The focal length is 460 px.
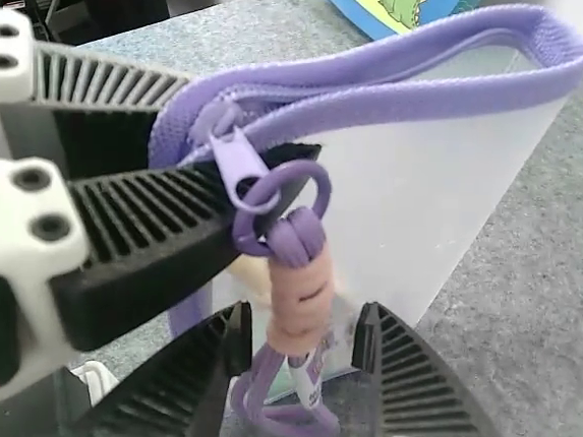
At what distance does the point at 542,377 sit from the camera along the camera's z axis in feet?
0.911

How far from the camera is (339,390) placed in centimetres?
27.5

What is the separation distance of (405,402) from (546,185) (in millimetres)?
346

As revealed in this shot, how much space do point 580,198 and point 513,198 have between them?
5.2 cm

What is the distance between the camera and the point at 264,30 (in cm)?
54.6

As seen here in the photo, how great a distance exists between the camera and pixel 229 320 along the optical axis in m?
0.125

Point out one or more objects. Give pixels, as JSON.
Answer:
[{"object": "zip-pull cord", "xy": [297, 278]}]

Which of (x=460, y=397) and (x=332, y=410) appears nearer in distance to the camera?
(x=460, y=397)

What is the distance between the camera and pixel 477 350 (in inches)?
11.39

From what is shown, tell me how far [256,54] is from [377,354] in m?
0.464

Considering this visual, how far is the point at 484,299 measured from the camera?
31.3cm

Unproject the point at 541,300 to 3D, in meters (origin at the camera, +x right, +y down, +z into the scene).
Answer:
(0.169, 0.055, 0.311)

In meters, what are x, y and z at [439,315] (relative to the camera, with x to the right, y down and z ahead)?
(0.098, 0.065, 0.305)

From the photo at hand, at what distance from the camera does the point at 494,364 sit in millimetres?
284

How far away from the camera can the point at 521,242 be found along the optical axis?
13.45 inches

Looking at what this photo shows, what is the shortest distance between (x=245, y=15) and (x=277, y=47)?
0.083 metres

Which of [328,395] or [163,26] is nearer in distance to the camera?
[328,395]

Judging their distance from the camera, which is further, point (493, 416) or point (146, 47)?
point (146, 47)
